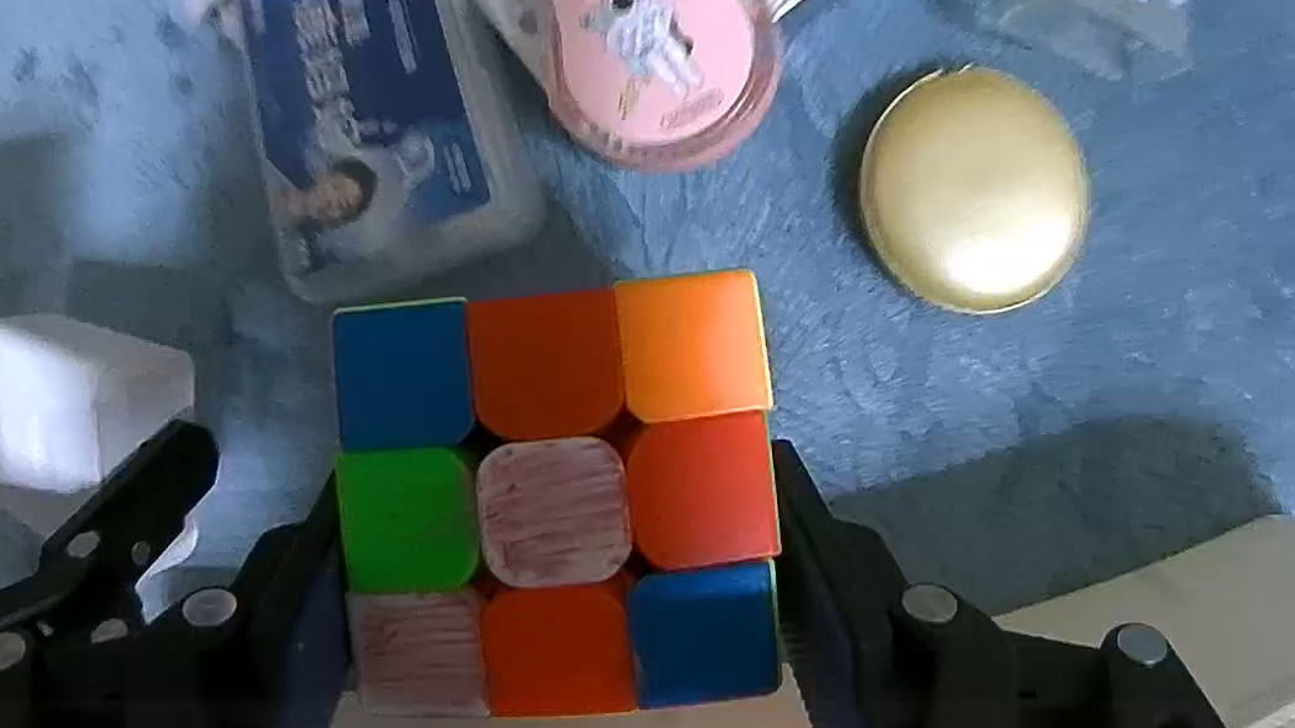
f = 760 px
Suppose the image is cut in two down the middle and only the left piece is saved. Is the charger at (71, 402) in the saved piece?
yes
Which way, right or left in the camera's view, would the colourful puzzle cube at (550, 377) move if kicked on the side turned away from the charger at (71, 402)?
left
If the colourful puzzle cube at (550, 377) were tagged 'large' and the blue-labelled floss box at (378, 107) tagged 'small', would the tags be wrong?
yes
